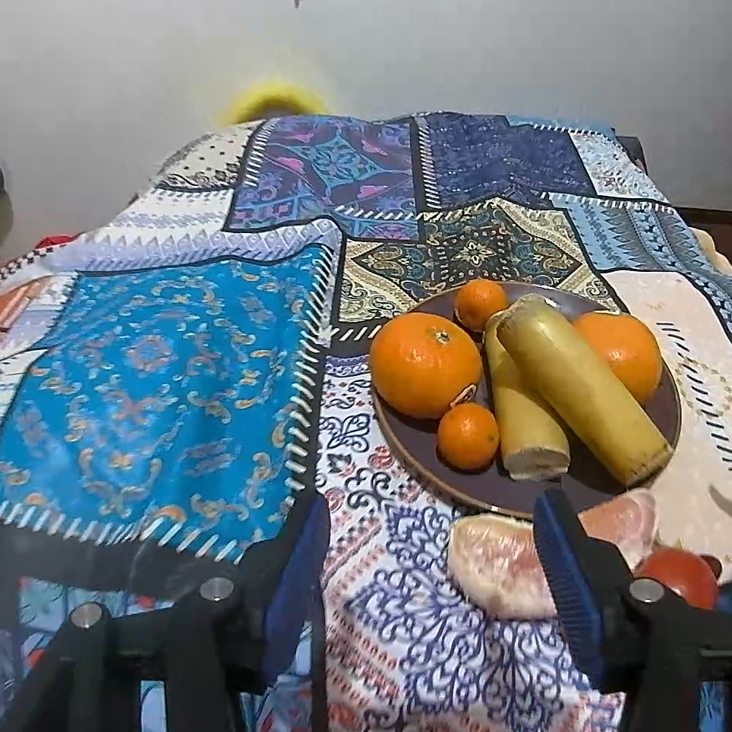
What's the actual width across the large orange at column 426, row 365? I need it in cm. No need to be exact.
6 cm
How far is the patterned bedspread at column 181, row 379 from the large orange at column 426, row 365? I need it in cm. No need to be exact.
15 cm
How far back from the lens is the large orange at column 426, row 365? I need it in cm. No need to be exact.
24 cm
